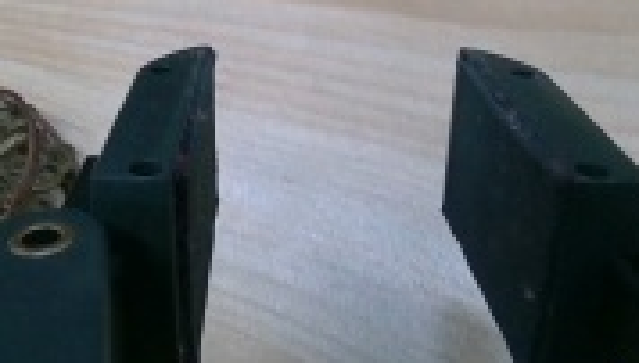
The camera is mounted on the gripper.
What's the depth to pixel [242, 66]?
Close to 15.8 cm.
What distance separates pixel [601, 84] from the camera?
14.4 cm.
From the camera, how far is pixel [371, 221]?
That's 13.6 cm.
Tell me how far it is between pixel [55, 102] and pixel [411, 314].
They're about 8.6 cm apart.
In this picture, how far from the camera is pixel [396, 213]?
13.6 cm or so.
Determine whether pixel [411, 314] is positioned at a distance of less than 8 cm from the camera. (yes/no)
no
